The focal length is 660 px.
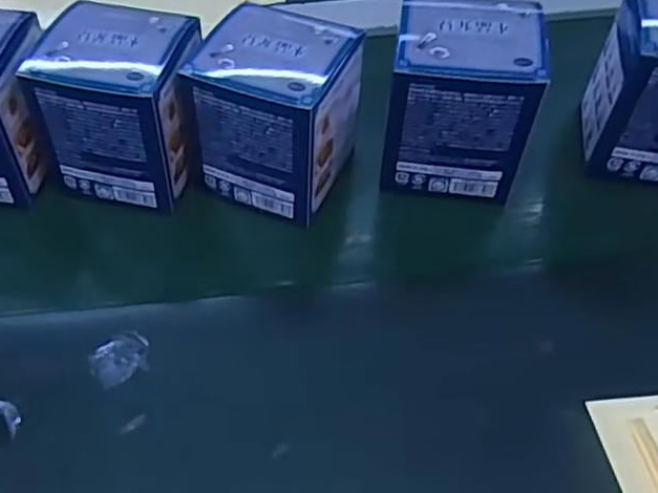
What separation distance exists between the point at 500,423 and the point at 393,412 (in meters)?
0.051

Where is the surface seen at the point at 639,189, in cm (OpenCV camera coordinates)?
(20.2, -3.7, 45.2)

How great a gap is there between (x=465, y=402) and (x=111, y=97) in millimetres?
246

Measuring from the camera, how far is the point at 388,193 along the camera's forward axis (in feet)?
1.445

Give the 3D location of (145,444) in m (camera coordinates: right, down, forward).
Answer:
(-0.088, 0.094, 0.304)

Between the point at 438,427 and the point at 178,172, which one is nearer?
the point at 438,427

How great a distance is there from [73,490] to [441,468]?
17.0 cm

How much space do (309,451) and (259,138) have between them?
171 mm

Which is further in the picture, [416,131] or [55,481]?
[416,131]

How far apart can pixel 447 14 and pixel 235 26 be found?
0.122m

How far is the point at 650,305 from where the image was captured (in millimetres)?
463

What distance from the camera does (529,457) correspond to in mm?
311

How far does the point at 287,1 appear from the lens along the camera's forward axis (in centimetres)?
56.7

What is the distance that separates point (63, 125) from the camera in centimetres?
37.0

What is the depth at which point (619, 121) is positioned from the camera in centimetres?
41.4

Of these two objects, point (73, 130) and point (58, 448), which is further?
point (73, 130)

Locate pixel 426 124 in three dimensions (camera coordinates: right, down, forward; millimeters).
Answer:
(55, -70, 387)

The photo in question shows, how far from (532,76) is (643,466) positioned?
0.200 m

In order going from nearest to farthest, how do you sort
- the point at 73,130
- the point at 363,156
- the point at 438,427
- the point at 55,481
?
the point at 55,481
the point at 438,427
the point at 73,130
the point at 363,156

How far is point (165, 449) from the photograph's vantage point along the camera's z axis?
302mm

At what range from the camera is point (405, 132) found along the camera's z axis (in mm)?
393

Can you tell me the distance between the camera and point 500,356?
0.368 m

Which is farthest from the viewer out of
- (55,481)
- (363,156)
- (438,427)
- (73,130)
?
(363,156)
